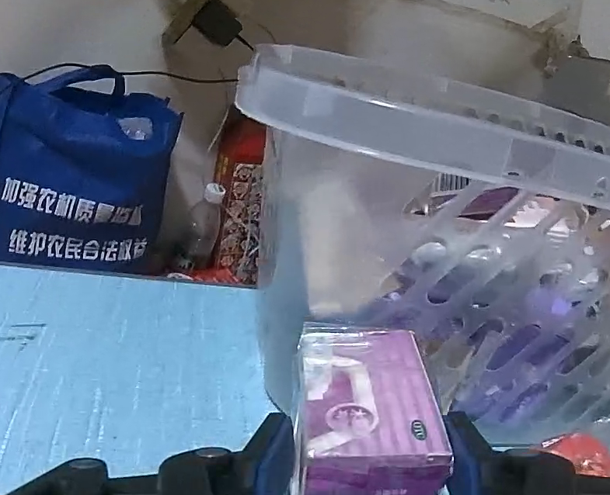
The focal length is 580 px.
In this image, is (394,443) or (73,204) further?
(73,204)

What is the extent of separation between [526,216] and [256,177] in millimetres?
782

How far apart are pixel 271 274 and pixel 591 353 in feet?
0.428

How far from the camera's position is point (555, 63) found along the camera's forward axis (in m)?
1.220

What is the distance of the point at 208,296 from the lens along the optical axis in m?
0.305

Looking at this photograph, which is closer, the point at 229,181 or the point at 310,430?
the point at 310,430

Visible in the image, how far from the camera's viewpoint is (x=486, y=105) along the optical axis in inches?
13.30

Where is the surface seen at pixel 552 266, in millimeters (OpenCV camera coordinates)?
(84, 6, 185)

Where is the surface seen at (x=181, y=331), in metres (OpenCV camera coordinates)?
(-0.059, 0.039, 0.271)

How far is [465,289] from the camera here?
0.188 meters

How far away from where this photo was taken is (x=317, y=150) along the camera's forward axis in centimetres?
17.3

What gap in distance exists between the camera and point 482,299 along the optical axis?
191 mm

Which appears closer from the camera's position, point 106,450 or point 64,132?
point 106,450

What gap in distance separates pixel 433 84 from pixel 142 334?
21.6 cm

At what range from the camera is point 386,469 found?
0.418ft

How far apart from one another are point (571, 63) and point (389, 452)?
1337 millimetres

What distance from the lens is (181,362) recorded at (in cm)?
24.8
